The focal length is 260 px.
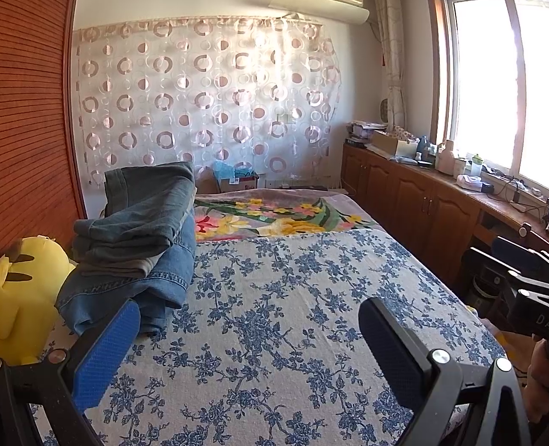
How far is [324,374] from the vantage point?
0.831ft

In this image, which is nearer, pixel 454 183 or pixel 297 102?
pixel 454 183

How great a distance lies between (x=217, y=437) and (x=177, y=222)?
23.1 cm

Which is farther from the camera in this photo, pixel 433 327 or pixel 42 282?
pixel 42 282

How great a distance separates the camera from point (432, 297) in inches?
14.60

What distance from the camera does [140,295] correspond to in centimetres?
25.1

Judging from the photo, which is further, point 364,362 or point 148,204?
point 148,204

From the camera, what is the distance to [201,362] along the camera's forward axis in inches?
10.10

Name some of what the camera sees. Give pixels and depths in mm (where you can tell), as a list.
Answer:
- blue-flowered bedspread [277,347]: 288 mm
- yellow plush toy [16,300]
- slatted wooden wardrobe [12,112]

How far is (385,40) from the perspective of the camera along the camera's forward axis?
1.741 meters

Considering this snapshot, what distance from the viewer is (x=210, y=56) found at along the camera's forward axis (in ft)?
5.341

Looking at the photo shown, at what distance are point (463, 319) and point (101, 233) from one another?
520 millimetres

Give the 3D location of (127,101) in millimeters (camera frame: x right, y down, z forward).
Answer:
(-1059, -912, 1581)

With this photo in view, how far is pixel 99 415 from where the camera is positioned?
0.165 metres

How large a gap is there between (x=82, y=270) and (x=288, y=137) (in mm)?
1983

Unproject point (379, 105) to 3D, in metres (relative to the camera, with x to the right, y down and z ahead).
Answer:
(0.987, -1.072, 2.131)

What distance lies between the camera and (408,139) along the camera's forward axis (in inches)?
65.93

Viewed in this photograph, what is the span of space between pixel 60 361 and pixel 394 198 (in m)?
1.893
